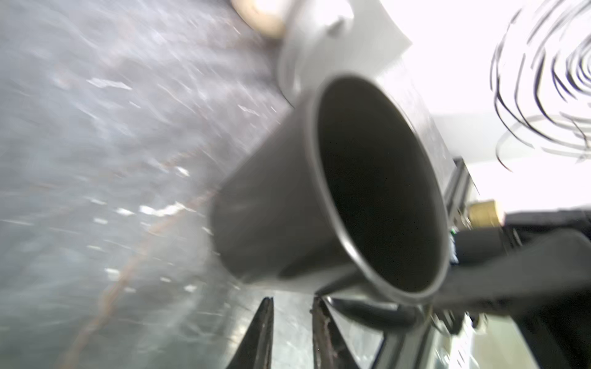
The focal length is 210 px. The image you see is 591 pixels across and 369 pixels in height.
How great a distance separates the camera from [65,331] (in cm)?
8.2

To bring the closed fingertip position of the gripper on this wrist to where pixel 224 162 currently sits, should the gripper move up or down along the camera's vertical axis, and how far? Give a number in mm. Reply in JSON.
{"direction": "up", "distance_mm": 67}

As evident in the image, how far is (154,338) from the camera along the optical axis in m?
0.097

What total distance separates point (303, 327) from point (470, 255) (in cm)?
24.0

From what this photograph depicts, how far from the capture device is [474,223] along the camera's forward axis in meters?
0.386

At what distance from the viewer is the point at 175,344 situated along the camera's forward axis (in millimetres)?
101

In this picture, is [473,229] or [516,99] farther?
[516,99]

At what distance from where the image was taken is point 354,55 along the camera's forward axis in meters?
0.137

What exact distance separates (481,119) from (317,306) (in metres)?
0.579

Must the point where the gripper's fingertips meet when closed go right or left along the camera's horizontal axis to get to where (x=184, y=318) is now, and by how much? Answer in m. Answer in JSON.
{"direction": "left", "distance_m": 0.055}

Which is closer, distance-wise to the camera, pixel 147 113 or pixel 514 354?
pixel 147 113

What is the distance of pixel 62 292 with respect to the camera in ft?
0.278

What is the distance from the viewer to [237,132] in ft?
0.511

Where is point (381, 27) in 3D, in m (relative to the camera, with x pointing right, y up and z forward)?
(0.052, 0.089, 0.122)

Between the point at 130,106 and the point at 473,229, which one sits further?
the point at 473,229

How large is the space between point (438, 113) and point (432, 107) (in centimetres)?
2.0

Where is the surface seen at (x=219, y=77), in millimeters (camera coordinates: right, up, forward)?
(-58, 80, 160)

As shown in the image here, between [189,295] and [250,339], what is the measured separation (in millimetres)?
60

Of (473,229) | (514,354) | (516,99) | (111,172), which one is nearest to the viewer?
(111,172)

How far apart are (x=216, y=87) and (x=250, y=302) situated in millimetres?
143

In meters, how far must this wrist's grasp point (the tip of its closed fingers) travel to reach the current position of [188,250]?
0.064

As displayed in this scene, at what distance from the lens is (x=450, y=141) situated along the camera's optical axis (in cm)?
50.5

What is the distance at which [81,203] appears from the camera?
9.5 cm

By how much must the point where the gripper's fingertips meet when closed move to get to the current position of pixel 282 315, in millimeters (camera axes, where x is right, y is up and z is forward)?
(-7, -28, 42)

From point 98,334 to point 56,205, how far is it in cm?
5.5

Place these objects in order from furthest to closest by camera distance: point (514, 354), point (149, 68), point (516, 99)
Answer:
1. point (516, 99)
2. point (514, 354)
3. point (149, 68)

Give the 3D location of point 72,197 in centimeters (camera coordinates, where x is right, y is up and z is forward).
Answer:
(-10.1, -0.4, 9.4)
